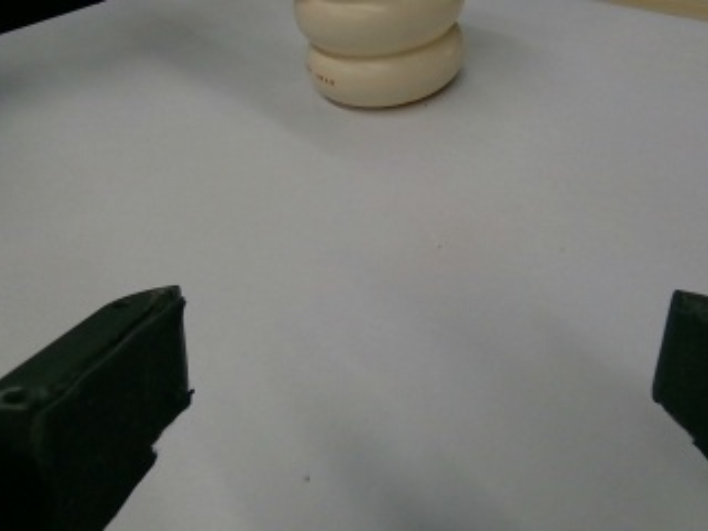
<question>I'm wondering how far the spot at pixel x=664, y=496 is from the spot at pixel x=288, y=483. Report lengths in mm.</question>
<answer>approximately 110 millimeters</answer>
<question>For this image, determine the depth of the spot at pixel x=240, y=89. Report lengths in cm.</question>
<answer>approximately 34.7 centimeters</answer>
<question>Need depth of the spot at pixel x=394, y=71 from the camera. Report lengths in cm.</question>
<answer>approximately 27.6 centimeters</answer>
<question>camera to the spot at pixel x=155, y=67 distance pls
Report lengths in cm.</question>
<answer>approximately 39.9 centimeters</answer>
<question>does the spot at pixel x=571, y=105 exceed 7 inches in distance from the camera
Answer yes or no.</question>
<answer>yes</answer>
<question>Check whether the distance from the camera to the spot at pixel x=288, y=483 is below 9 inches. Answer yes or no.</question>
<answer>yes</answer>
